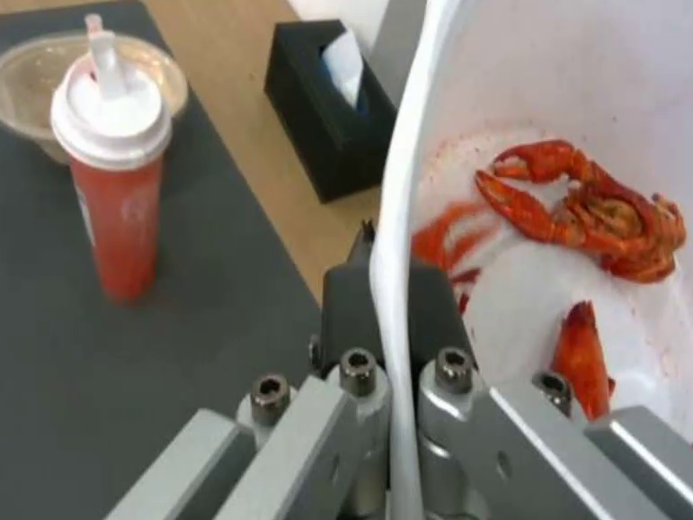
- the red scraps at <604, 220> z distance from camera: 198 mm
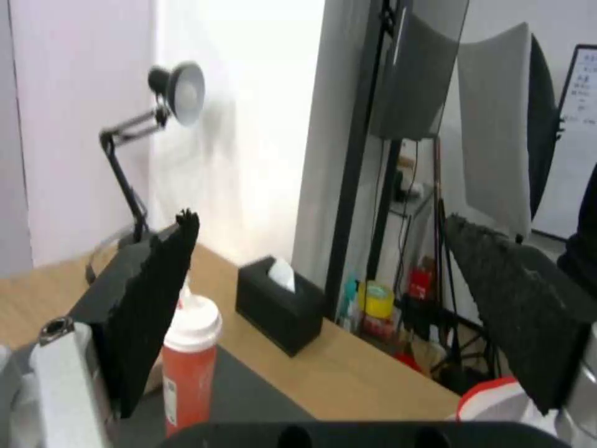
- the bag at <497, 399> z distance from camera: 272 mm
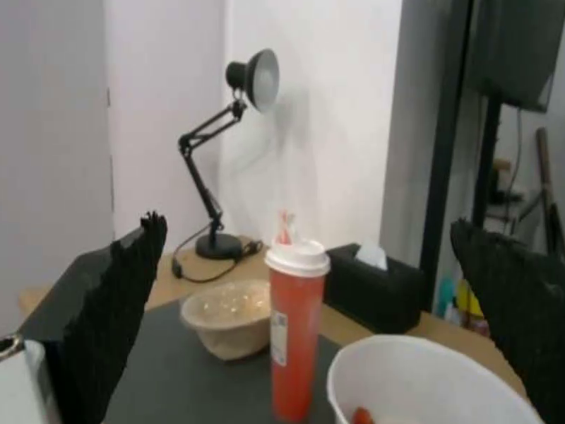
- the point at <59, 6> z distance from camera: 1085 mm
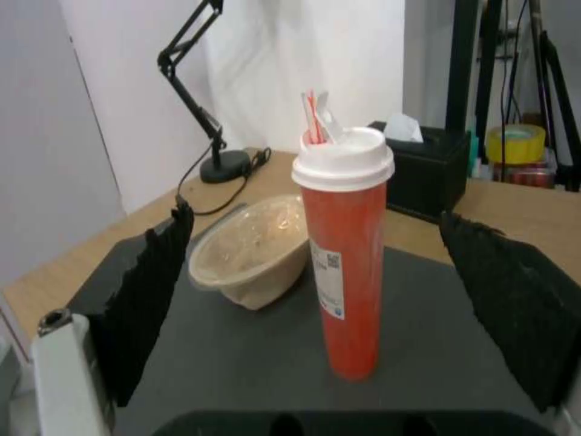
- the cup at <345, 254> z distance from camera: 252 mm
